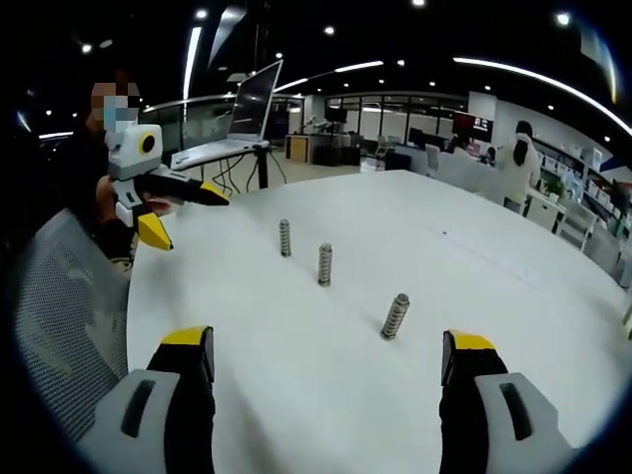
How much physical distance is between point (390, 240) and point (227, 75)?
639.8 cm

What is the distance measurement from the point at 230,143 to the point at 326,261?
54.9cm

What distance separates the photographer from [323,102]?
5.607 metres

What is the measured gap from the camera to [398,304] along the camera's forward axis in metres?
0.172

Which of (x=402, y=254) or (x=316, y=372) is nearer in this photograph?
(x=316, y=372)

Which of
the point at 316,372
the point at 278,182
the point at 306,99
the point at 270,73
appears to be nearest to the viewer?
the point at 316,372

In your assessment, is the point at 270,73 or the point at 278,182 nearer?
the point at 270,73

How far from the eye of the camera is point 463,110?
12.426ft

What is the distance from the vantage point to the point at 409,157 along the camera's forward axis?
389.1 centimetres

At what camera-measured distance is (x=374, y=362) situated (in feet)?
0.555

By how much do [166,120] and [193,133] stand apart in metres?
1.028

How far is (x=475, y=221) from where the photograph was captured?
48.8cm

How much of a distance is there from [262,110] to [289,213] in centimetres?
29.5

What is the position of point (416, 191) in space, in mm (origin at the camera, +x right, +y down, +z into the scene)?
(364, -168, 692)

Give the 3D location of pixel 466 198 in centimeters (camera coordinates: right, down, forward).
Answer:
(61.1, -16.3, 69.2)

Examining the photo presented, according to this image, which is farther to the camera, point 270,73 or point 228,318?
point 270,73

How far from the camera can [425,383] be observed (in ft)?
0.462

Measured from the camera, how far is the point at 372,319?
0.712ft

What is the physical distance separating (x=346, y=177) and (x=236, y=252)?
590 millimetres

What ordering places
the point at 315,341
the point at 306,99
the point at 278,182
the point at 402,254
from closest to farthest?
the point at 315,341 → the point at 402,254 → the point at 278,182 → the point at 306,99

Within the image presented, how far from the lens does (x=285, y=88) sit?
5.158m

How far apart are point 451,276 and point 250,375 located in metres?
0.306

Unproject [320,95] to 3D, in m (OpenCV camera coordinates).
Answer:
(0.112, -4.396, 5.492)
